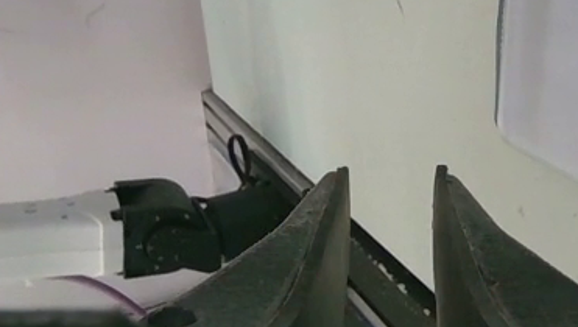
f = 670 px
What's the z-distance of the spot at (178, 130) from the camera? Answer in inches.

36.3

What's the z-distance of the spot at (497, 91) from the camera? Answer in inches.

10.6

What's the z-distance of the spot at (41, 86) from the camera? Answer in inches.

33.2

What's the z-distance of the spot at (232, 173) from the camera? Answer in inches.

32.6

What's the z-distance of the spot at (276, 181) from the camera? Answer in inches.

25.4

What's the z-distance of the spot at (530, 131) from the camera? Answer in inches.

9.8

